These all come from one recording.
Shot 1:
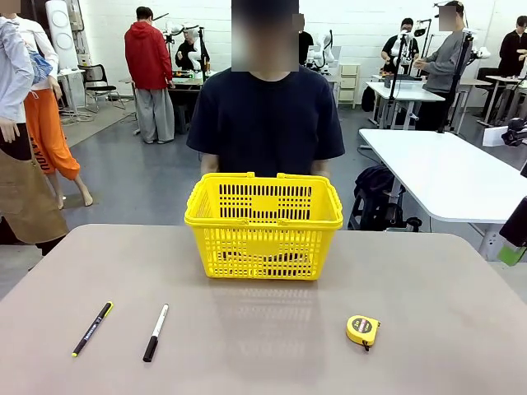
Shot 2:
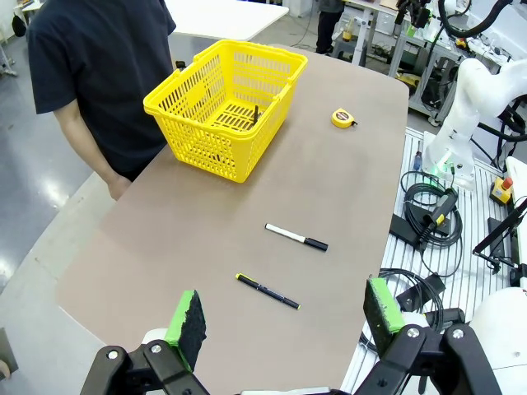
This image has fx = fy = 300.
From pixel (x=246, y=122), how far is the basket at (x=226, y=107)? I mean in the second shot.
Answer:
About 9.1 centimeters
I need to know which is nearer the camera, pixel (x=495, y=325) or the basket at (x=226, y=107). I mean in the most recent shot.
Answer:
Pixel (x=495, y=325)
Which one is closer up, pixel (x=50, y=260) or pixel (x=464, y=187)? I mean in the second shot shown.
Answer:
Pixel (x=464, y=187)
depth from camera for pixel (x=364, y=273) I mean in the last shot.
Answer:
About 57.1 centimeters
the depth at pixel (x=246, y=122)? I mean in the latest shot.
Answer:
About 80.7 centimeters
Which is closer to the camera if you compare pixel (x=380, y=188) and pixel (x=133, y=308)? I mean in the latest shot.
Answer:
Pixel (x=133, y=308)
